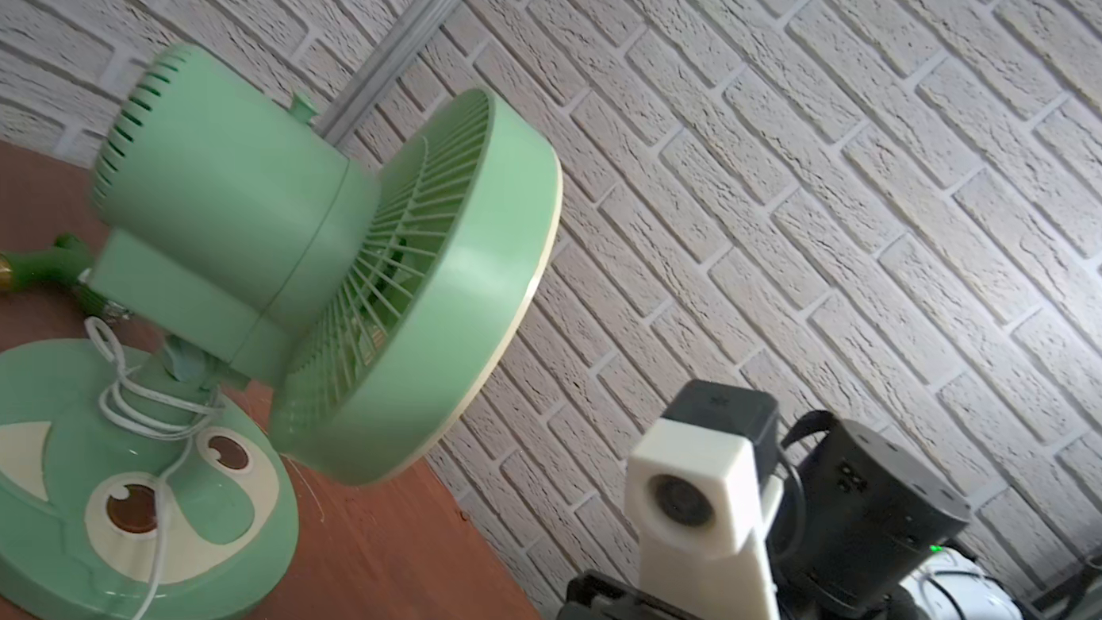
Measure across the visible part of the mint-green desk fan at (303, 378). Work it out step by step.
Physical size ~ 17.5 cm
Opposite edges: (98, 258), (425, 449)
Apparent size = sqrt((425 - 98)**2 + (449 - 258)**2) = 379 px
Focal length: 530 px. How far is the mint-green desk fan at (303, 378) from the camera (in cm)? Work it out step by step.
Depth = focal length * physical size / apparent size = 530 * 17.5 / 379 = 24.5 cm
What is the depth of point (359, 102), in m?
0.731
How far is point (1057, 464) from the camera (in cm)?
56.4
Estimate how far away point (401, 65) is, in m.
0.729
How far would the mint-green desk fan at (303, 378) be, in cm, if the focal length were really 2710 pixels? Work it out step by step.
Depth = focal length * physical size / apparent size = 2710 * 17.5 / 379 = 125.1 cm
